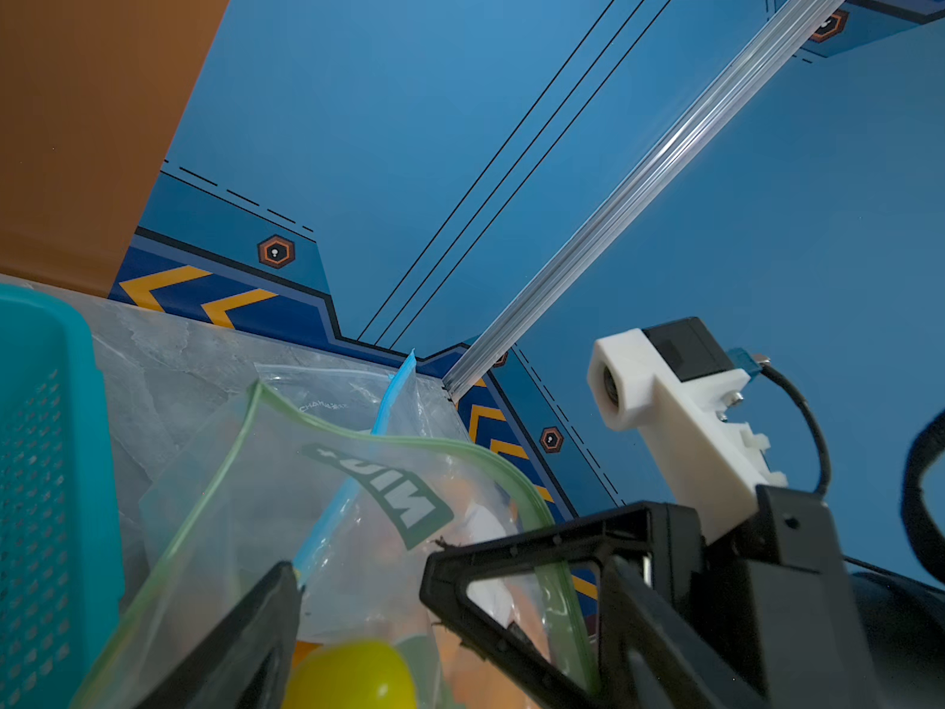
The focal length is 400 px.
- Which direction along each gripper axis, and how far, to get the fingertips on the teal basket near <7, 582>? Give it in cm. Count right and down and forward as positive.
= [-25, +12, +8]
